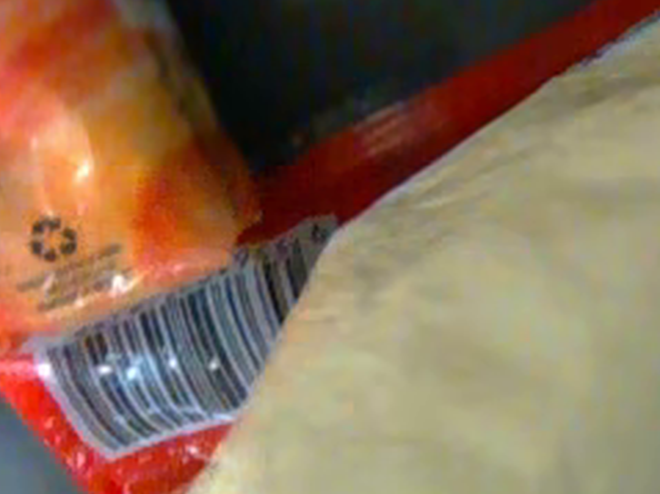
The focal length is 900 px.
Depth estimate for the spot at (316, 48), please. 13.3 cm.
Camera-wise, the spot at (316, 117) or the spot at (20, 45), which is closer? The spot at (20, 45).
How far is the spot at (316, 48) from the spot at (462, 53)? 2.1 cm.
The spot at (175, 189) closer than 20 cm to the lens? Return a boolean. True
How far is the spot at (175, 189) away from the spot at (316, 117)? 3.5 cm.
